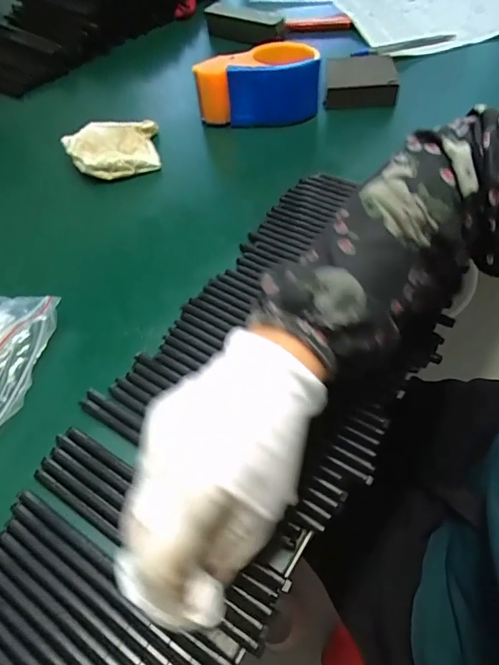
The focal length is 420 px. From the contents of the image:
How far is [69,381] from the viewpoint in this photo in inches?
12.66

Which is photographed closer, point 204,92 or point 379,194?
point 379,194

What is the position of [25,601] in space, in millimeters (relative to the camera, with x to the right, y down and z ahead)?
(-127, 152, 237)

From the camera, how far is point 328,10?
66.6cm

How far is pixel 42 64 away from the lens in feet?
1.965

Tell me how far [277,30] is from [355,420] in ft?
1.946

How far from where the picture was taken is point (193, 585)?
0.193m

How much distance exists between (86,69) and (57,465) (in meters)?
0.628

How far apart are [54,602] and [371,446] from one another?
0.205 meters

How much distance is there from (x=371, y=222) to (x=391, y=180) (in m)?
0.028

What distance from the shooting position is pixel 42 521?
0.260 meters

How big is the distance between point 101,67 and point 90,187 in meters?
0.328

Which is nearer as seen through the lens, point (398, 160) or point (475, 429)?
point (398, 160)

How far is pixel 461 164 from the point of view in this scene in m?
0.222

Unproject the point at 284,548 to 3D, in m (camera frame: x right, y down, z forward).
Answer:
(0.021, 0.125, 0.243)

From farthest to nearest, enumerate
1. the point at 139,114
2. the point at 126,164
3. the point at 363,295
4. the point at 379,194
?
the point at 139,114 → the point at 126,164 → the point at 379,194 → the point at 363,295

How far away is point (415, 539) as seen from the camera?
394 millimetres

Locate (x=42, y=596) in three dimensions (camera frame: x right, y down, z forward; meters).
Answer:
(-0.117, 0.149, 0.237)

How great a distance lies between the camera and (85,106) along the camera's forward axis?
64.8 cm

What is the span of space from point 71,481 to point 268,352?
0.168 m

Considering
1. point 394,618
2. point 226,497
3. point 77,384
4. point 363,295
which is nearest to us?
point 226,497

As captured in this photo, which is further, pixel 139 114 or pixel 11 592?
pixel 139 114

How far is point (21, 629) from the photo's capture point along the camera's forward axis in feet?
0.753
